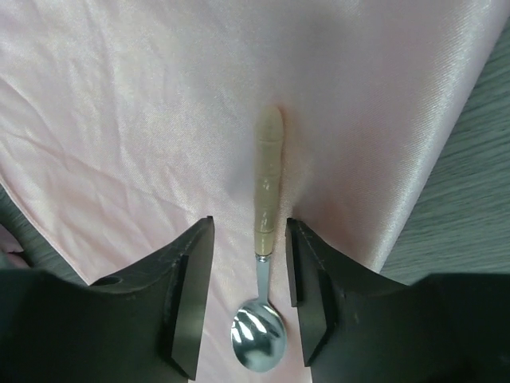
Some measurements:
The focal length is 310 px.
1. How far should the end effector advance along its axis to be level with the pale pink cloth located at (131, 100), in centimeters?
5.1 centimeters more.
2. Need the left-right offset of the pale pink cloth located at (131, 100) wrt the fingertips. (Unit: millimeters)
59 millimeters left to line up with the pale pink cloth located at (131, 100).
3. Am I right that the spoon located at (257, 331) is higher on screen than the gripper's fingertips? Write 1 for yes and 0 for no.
0.
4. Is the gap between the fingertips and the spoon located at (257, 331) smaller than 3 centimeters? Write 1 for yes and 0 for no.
0
